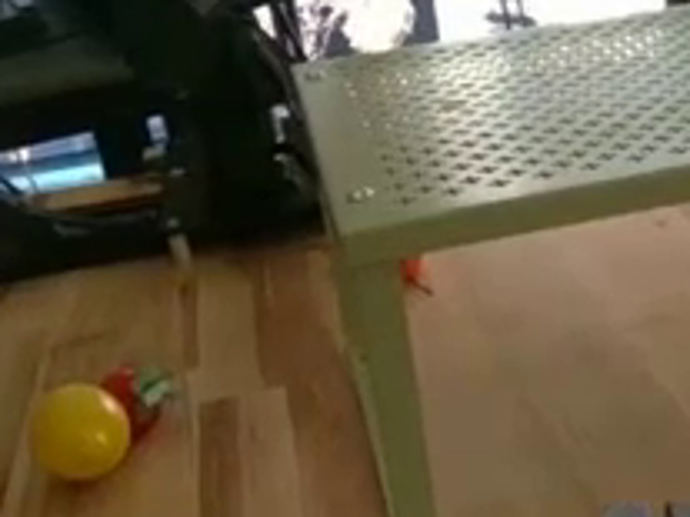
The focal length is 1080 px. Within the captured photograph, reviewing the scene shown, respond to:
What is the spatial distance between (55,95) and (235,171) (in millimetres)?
322

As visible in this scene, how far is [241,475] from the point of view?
1.662 feet

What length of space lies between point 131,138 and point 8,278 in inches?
12.72

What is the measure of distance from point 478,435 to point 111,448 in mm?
165

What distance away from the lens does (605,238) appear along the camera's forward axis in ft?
2.221

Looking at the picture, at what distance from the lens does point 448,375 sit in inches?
21.87

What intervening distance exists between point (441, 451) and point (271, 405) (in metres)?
0.105

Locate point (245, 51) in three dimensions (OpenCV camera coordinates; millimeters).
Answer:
(-59, -130, 728)

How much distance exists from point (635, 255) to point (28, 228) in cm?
39.6

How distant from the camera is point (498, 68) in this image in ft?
1.650

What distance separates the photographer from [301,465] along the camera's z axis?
0.503 metres

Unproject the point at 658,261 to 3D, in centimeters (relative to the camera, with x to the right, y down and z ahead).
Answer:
(18.9, 0.1, 63.3)

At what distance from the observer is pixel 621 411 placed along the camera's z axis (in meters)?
0.492

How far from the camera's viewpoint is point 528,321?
0.594 m

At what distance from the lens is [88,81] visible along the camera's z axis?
1032mm

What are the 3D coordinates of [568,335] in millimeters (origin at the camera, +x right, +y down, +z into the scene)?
(120, 41, 570)

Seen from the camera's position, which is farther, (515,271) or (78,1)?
(78,1)

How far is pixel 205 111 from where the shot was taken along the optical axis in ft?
2.467

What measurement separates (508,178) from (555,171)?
16mm
